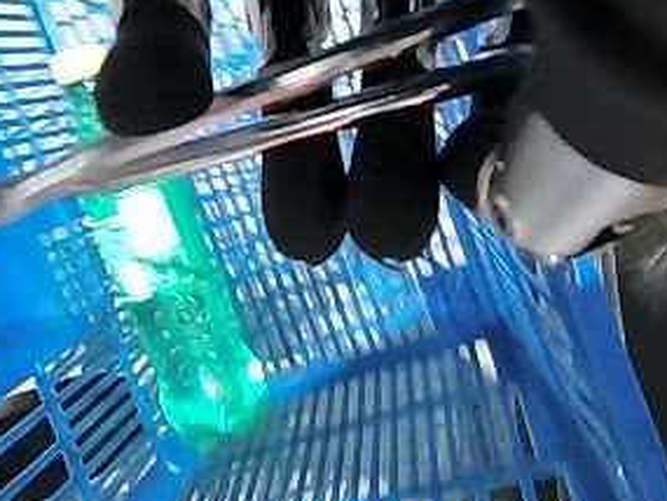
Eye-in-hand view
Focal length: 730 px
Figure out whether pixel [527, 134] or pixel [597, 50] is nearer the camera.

pixel [597, 50]

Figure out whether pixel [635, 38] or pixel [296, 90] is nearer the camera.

pixel [635, 38]

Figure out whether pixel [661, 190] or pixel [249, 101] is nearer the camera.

pixel [661, 190]

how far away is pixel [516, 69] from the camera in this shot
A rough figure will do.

roughly 12 centimetres

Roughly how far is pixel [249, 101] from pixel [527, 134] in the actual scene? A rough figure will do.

roughly 5 centimetres

